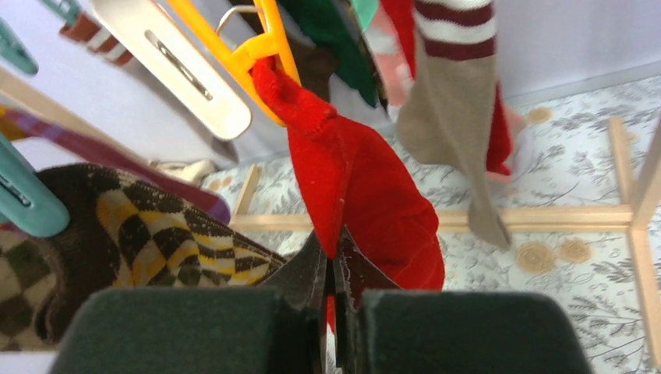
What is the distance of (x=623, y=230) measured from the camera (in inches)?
13.66

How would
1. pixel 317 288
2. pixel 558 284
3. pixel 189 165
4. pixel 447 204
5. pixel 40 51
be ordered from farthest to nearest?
pixel 189 165 → pixel 40 51 → pixel 447 204 → pixel 558 284 → pixel 317 288

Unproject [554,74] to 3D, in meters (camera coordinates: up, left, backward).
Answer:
(0.164, -0.311, -0.469)

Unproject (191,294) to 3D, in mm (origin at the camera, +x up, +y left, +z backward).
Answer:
(-10, 14, -33)

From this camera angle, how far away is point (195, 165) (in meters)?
0.81

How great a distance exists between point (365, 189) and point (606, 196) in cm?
38.0

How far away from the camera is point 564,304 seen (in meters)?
0.35

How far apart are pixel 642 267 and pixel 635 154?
0.14m

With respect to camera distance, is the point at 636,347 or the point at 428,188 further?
the point at 428,188

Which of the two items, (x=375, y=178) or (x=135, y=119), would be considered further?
(x=135, y=119)

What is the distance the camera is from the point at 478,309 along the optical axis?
3.3cm

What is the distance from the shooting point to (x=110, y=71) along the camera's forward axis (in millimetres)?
589

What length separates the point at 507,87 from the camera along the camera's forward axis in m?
0.50

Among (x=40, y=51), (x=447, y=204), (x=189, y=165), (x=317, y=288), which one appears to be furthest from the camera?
(x=189, y=165)

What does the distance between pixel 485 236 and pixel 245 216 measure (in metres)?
0.42

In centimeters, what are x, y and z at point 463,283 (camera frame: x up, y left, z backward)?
(-11.3, -15.8, -40.9)

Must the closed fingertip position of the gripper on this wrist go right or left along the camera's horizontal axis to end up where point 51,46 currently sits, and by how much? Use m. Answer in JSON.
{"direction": "left", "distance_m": 0.472}

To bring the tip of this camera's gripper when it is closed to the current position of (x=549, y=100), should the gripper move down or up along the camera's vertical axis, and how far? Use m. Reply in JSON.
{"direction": "up", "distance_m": 0.147}

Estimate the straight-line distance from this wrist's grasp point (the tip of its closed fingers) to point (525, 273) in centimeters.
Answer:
32.8

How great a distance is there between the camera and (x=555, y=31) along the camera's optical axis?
0.42 meters

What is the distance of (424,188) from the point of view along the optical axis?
502 millimetres

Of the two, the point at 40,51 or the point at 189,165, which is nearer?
the point at 40,51

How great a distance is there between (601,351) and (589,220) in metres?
0.12

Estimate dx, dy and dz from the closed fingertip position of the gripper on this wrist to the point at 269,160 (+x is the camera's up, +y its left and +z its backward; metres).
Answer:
(0.084, 0.137, -0.574)

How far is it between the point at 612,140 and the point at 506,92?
0.16 meters

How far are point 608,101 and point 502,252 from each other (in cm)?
24.6

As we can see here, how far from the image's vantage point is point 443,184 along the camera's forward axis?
1.610 ft
